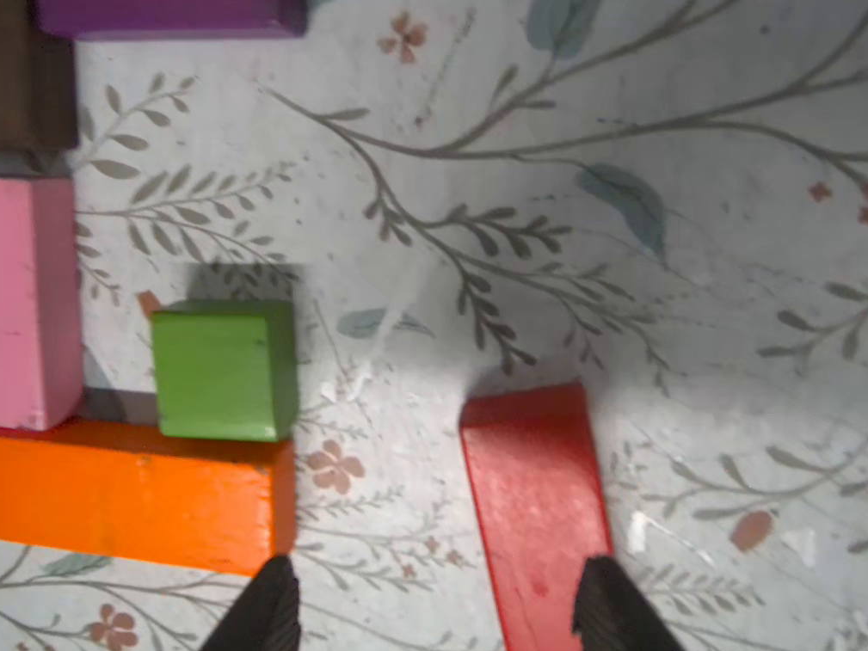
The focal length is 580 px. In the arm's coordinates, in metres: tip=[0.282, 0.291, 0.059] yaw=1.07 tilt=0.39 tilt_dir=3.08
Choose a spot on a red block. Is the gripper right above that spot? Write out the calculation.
Red block: at (526, 434)
Where the gripper would land: (475, 483)
Gap right in the image: about 0.011 m
Gap up in the image: about 0.012 m
Image right, in the arm's axes = (cos(yaw), sin(yaw)) = (cos(1.07), sin(1.07)) = (0.480, 0.877)
Image up, in the arm's axes = (-sin(yaw), cos(yaw)) = (-0.877, 0.480)
Move = gap right * image right + gap up * image up = 0.011 * (0.480, 0.877) + 0.012 * (-0.877, 0.480) = (-0.005, 0.015) m
Goal = tip + move = (0.282, 0.291) + (-0.005, 0.015) = (0.277, 0.306) m
Length of the move = sqrt((-0.005)^2 + 0.015^2) = 0.016 m
Lined up (within 0.02 m)? 0.016 < 0.02, so yes
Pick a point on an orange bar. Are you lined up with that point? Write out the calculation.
Orange bar: at (101, 488)
Where the gripper would land: (475, 483)
Gap right in the image: about -0.098 m
Gap up in the image: about -0.011 m
Image right, in the arm's axes = (cos(yaw), sin(yaw)) = (cos(1.07), sin(1.07)) = (0.480, 0.877)
Image up, in the arm's axes = (-sin(yaw), cos(yaw)) = (-0.877, 0.480)
Move = gap right * image right + gap up * image up = -0.098 * (0.480, 0.877) + (-0.011) * (-0.877, 0.480) = (-0.037, -0.091) m
Goal = tip + move = (0.282, 0.291) + (-0.037, -0.091) = (0.245, 0.200) m
Length of the move = sqrt((-0.037)^2 + (-0.091)^2) = 0.098 m
Lined up (within 0.02 m)? 0.098 >= 0.02, so no
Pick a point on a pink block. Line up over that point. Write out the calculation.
Pink block: at (3, 223)
Where the gripper would land: (475, 483)
Gap right in the image: about -0.117 m
Gap up in the image: about 0.053 m
Image right, in the arm's axes = (cos(yaw), sin(yaw)) = (cos(1.07), sin(1.07)) = (0.480, 0.877)
Image up, in the arm's axes = (-sin(yaw), cos(yaw)) = (-0.877, 0.480)
Move = gap right * image right + gap up * image up = -0.117 * (0.480, 0.877) + 0.053 * (-0.877, 0.480) = (-0.103, -0.077) m
Goal = tip + move = (0.282, 0.291) + (-0.103, -0.077) = (0.179, 0.214) m
Length of the move = sqrt((-0.103)^2 + (-0.077)^2) = 0.129 m
Lined up already (within 0.02 m)? 0.129 >= 0.02, so no
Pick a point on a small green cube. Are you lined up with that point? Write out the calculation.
Small green cube: at (222, 345)
Where the gripper would land: (475, 483)
Gap right in the image: about -0.060 m
Gap up in the image: about 0.026 m
Image right, in the arm's axes = (cos(yaw), sin(yaw)) = (cos(1.07), sin(1.07)) = (0.480, 0.877)
Image up, in the arm's axes = (-sin(yaw), cos(yaw)) = (-0.877, 0.480)
Move = gap right * image right + gap up * image up = -0.060 * (0.480, 0.877) + 0.026 * (-0.877, 0.480) = (-0.052, -0.040) m
Goal = tip + move = (0.282, 0.291) + (-0.052, -0.040) = (0.230, 0.251) m
Length of the move = sqrt((-0.052)^2 + (-0.040)^2) = 0.066 m
Lined up (within 0.02 m)? 0.066 >= 0.02, so no
